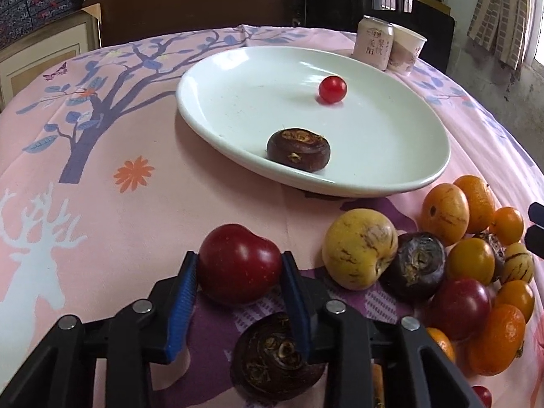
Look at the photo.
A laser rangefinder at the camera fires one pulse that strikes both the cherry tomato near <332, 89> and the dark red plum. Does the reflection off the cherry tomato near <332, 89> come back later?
yes
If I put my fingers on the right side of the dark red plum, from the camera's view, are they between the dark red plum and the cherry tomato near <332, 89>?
yes
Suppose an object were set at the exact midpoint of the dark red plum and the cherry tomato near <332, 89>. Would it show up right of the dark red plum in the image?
yes
